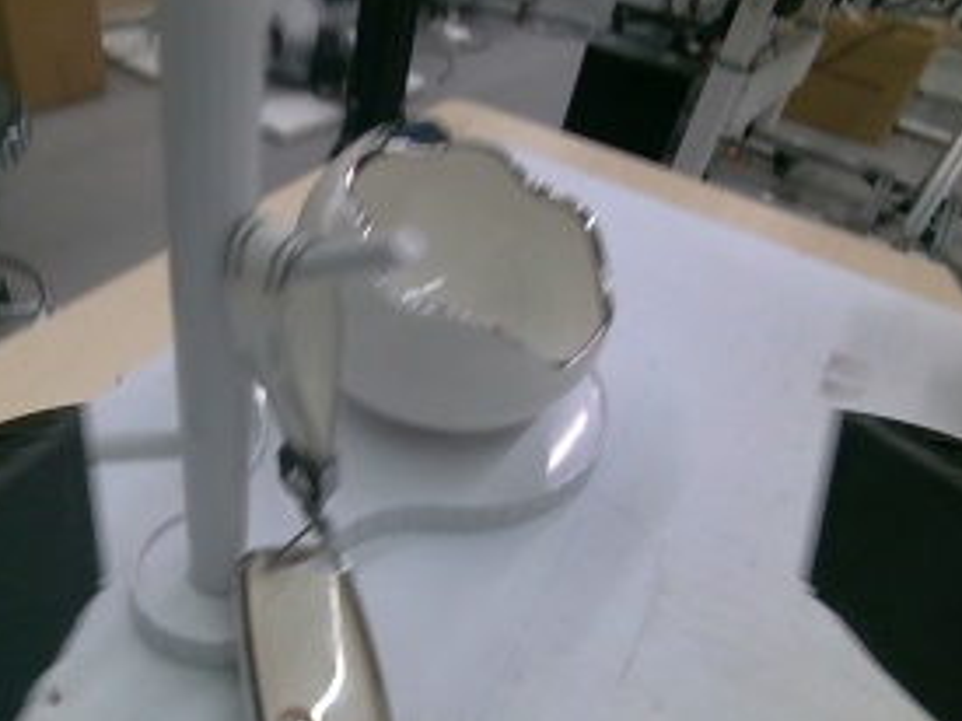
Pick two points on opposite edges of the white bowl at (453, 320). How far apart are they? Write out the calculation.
Actual size ≈ 11.8 cm
Edges: (429, 145), (499, 424)
Apparent size = √((499 - 429)² + (424 - 145)²) = 288 px
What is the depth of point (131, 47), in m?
2.25
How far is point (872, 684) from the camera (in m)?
0.28
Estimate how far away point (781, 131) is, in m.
2.50
